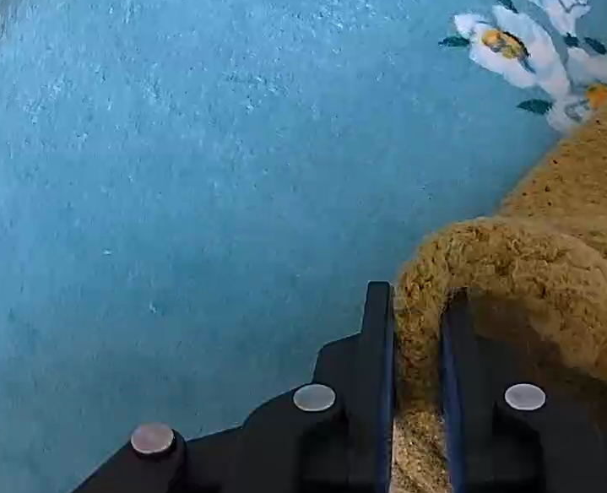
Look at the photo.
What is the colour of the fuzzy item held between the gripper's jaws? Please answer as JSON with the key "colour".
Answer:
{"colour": "brown"}
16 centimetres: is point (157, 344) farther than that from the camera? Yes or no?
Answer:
yes
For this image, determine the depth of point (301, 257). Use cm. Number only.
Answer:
21.8
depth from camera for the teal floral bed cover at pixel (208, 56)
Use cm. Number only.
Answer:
23.2
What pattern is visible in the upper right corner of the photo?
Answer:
There is a floral pattern with white petals, yellow centres and dark green leaves.
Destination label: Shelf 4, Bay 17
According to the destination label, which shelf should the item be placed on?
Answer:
Shelf 4
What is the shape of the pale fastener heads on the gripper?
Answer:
The fastener heads are round.
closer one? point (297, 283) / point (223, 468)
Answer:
point (223, 468)
